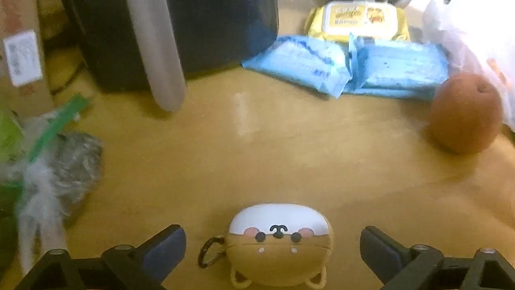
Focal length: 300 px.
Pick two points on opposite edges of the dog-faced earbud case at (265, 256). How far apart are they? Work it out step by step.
Actual span: about 5.3 cm
Endpoints: (265, 286), (266, 203)
Apparent span = sqrt((266 - 265)^2 + (286 - 203)^2) = 83 px
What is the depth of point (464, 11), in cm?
27.5
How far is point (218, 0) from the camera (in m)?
0.279
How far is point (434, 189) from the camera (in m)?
0.243
